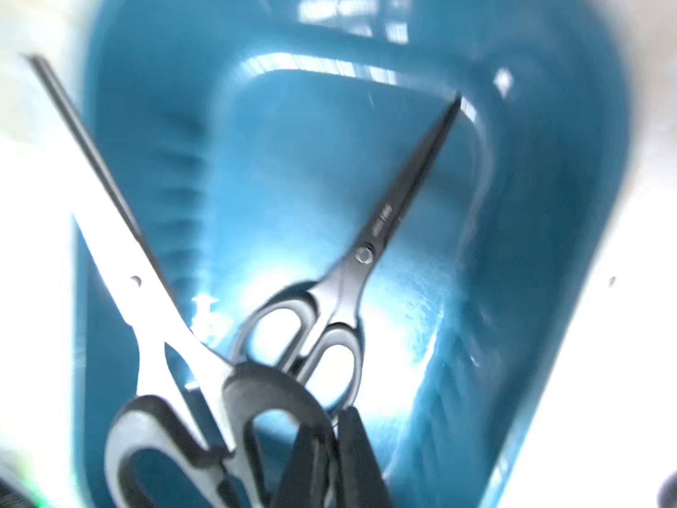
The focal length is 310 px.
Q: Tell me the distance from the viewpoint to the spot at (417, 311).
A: roughly 16.0 cm
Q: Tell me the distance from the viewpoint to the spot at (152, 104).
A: roughly 12.5 cm
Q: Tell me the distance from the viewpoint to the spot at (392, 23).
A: roughly 13.0 cm
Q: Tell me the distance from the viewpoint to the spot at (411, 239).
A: roughly 15.3 cm
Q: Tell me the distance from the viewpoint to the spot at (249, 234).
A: roughly 16.3 cm
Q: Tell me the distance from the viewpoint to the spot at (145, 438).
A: roughly 9.2 cm
